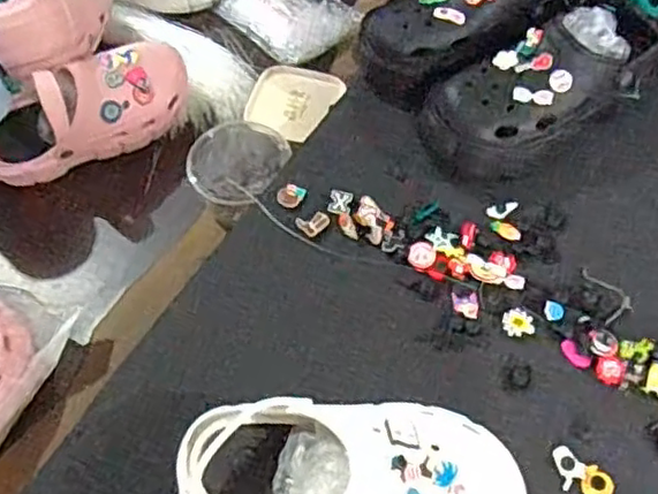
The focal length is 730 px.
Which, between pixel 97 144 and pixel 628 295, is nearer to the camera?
pixel 628 295

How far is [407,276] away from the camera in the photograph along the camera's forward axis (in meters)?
0.69

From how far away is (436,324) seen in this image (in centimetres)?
66.3

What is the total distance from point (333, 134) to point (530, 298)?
261mm

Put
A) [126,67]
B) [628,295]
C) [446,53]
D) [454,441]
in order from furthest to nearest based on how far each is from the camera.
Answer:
[126,67]
[446,53]
[628,295]
[454,441]

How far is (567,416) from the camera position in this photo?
620 mm

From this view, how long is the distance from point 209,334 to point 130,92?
32.6cm

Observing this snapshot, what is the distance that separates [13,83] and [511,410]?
61.5cm

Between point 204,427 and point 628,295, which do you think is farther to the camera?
point 628,295

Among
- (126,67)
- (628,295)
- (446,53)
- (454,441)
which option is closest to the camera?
(454,441)

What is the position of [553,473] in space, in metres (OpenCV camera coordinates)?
(0.179, 0.180, 0.600)

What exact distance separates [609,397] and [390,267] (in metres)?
0.22

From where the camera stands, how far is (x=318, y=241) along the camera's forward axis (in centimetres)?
70.5

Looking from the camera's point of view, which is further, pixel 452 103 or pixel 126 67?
pixel 126 67

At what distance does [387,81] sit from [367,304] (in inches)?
9.69

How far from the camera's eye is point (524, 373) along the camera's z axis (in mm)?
638

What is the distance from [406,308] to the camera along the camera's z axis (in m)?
0.67

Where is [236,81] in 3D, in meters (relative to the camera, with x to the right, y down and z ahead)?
(-0.120, -0.215, 0.938)

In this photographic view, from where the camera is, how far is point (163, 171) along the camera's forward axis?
3.021 feet

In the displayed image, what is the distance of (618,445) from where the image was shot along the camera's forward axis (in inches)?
23.92

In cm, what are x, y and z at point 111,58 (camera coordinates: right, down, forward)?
(-24.8, -21.5, 82.1)

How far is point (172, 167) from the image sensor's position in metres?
0.92

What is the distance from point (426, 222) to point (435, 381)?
0.16 m
